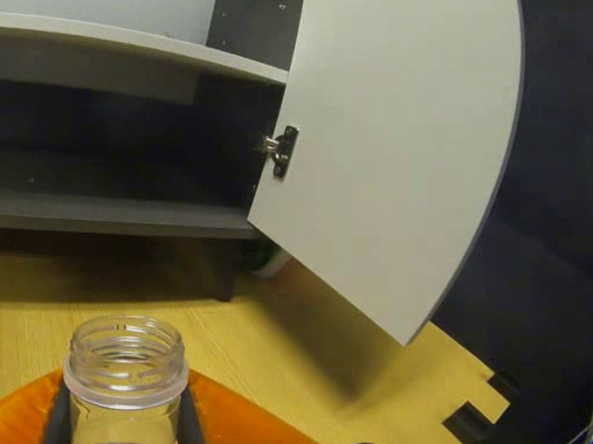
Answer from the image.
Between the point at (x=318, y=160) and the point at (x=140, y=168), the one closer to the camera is the point at (x=318, y=160).
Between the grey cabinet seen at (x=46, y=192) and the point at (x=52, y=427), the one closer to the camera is the point at (x=52, y=427).
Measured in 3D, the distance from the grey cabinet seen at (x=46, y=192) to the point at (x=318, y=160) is 10.9 inches.
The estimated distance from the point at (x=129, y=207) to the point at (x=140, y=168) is 6.2 inches.
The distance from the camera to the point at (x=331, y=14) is 13.1 inches.
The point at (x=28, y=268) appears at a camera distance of 14.0 inches.
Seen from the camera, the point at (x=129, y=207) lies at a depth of 13.9 inches.
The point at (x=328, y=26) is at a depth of 13.2 inches.
